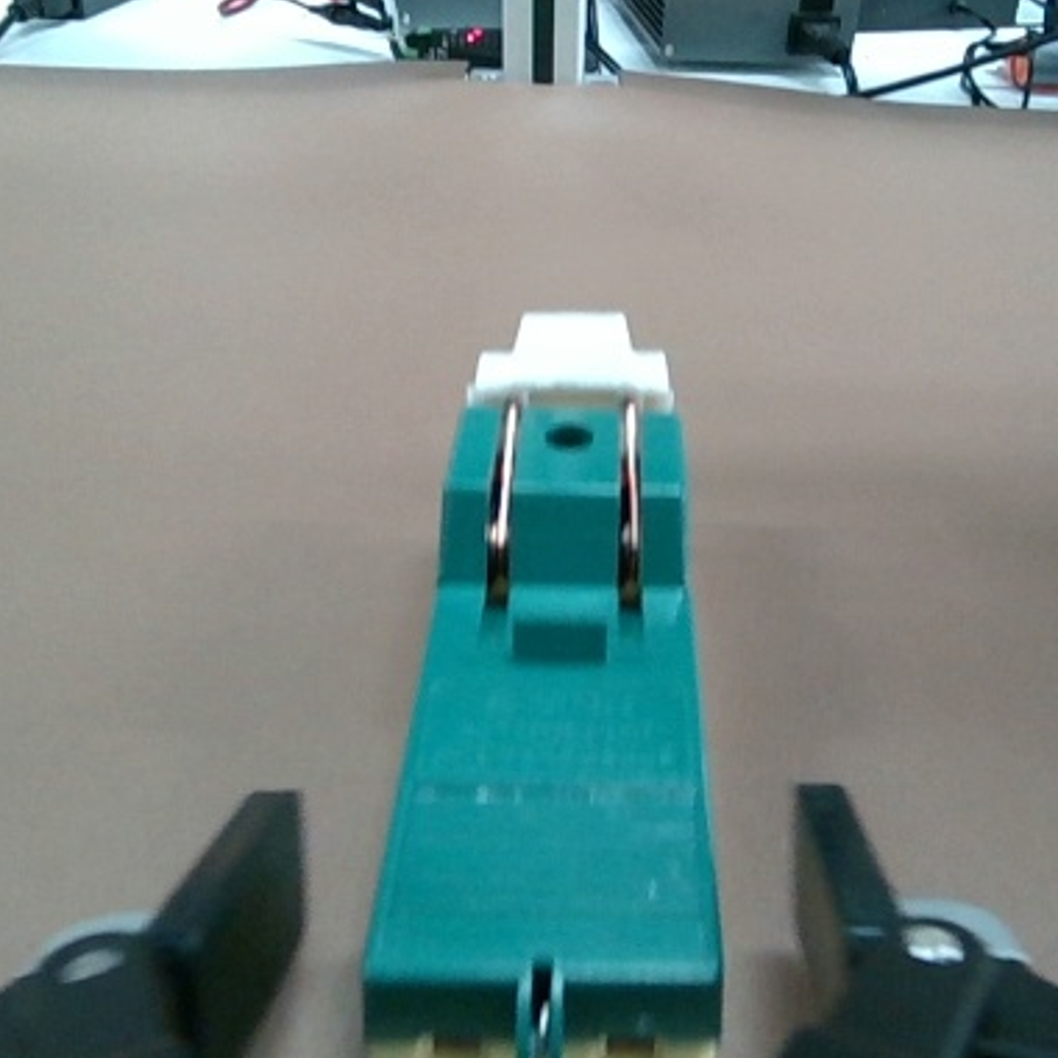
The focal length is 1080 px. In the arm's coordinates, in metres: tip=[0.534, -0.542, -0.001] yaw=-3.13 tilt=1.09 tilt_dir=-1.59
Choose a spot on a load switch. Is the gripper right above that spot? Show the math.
Load switch: pixel (555, 664)
Going straight down, the gripper lands at: (550, 829)
Offset right in the image ≈ 0.000 m
Offset up in the image ≈ 0.012 m
Image right, in the arm's axes = (cos(yaw), sin(yaw)) = (cos(-3.13), sin(-3.13)) = (-1.000, -0.012)
Image up, in the arm's axes = (-sin(yaw), cos(yaw)) = (0.012, -1.000)
Move = offset right × image right + offset up × image up = 0.000 × (-1.000, -0.012) + 0.012 × (0.012, -1.000) = (0.000, -0.012) m
Target = tip + move = (0.534, -0.542) + (0.000, -0.012) = (0.534, -0.554) m
Length of the move = √(0.000² + (-0.012)²) = 0.012 m
Lined up (within 0.02 m)? 0.012 < 0.02, so yes
